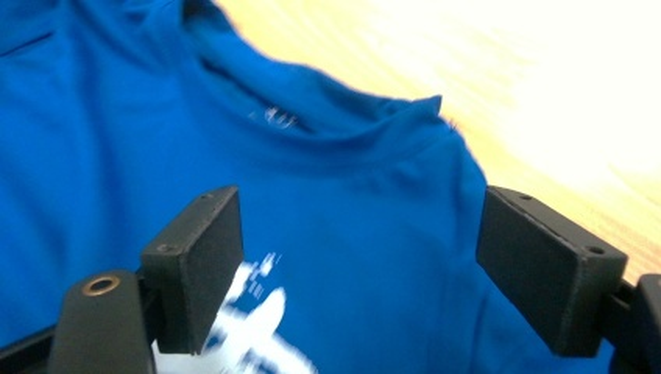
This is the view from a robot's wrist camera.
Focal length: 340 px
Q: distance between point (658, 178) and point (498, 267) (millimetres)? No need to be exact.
114 millimetres

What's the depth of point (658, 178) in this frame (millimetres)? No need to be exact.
145 millimetres

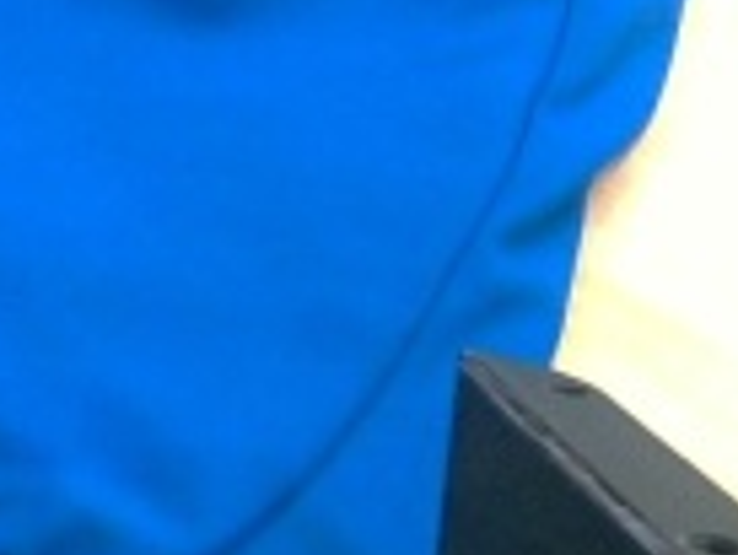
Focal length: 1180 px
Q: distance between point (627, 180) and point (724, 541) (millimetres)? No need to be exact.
102 millimetres

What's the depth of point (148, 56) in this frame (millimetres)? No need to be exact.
172 millimetres

